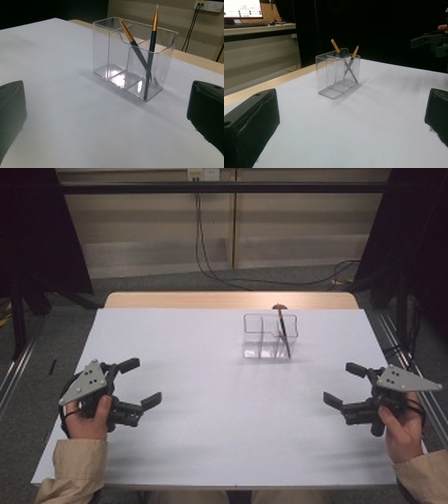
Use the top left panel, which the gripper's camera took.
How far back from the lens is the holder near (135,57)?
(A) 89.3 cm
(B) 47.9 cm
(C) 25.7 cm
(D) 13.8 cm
C
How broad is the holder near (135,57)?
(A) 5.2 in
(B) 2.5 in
A
